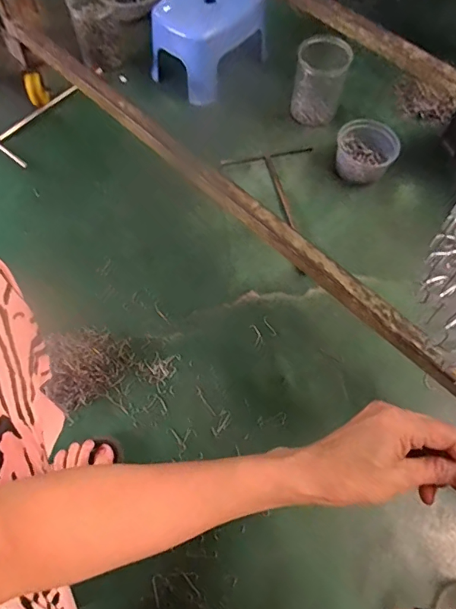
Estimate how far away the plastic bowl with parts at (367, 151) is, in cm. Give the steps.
Edges: (335, 153), (400, 153)
Actual size ≈ 12.6 cm
Size in pixels = 400 - 335 = 65 px
Focal length ≈ 450 px
Depth = focal length · actual size / size in pixels = 450 · 12.6 / 65 = 87.2 cm
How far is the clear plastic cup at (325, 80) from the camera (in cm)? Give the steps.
Edges: (331, 35), (303, 125)
Actual size ≈ 19.2 cm
Size in pixels = √((331 - 303)² + (125 - 35)²) = 94 px
Depth = focal length · actual size / size in pixels = 450 · 19.2 / 94 = 91.9 cm
